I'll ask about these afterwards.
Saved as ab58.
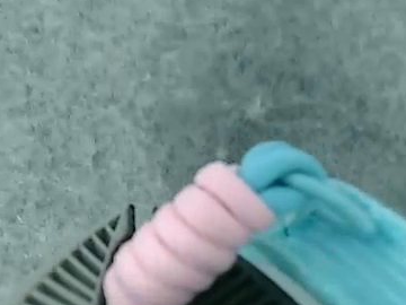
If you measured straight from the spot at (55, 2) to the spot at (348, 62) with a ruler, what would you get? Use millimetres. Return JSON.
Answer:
{"answer_mm": 138}
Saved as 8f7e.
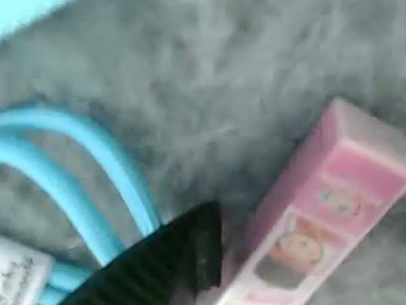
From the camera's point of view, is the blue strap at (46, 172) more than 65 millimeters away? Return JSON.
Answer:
{"answer": true}
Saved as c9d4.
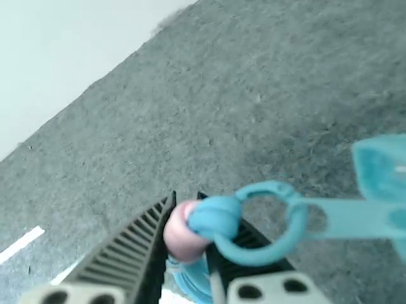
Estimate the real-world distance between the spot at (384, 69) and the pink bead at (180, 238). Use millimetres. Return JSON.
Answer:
{"answer_mm": 268}
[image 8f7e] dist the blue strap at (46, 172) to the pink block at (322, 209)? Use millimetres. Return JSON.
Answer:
{"answer_mm": 57}
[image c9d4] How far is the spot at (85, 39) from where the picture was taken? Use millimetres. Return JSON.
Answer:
{"answer_mm": 417}
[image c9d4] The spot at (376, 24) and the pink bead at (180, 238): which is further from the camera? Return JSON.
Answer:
{"answer": "spot at (376, 24)"}
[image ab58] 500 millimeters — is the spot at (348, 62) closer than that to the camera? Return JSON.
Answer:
{"answer": true}
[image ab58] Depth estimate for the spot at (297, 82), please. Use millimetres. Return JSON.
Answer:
{"answer_mm": 234}
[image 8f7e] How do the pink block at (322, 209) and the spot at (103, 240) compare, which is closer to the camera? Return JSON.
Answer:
{"answer": "pink block at (322, 209)"}
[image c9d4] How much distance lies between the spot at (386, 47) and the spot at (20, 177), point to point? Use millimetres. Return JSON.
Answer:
{"answer_mm": 483}
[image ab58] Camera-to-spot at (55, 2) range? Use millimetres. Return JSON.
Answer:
{"answer_mm": 238}
